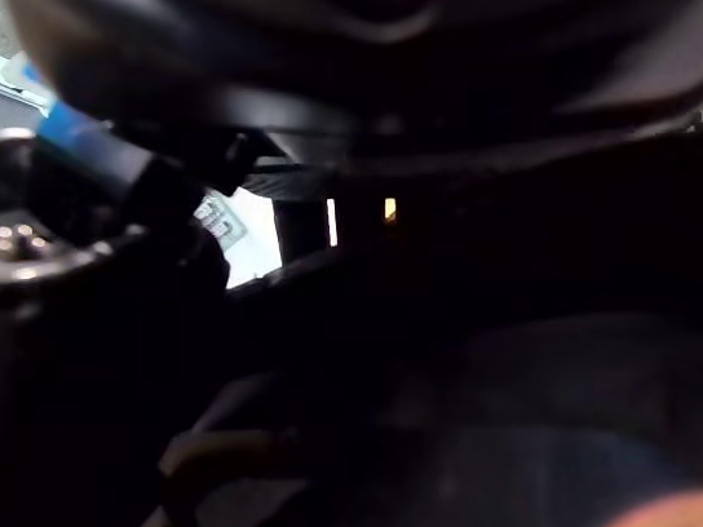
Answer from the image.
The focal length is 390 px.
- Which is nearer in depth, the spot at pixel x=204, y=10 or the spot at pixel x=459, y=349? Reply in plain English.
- The spot at pixel x=204, y=10 is closest.
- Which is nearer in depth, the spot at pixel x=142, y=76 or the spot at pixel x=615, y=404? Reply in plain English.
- The spot at pixel x=142, y=76 is closest.
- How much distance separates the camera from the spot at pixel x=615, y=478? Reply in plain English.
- Close to 6.1 cm.
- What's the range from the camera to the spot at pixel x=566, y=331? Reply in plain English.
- Looks like 8.1 cm.
